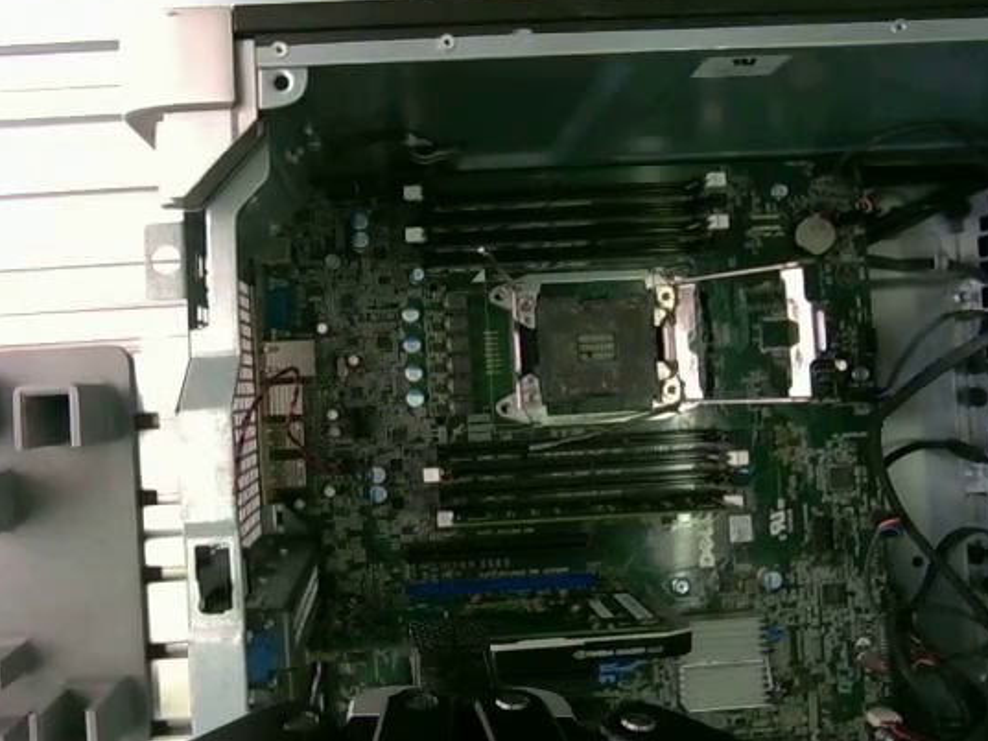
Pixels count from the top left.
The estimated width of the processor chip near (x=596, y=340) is 6.0cm.
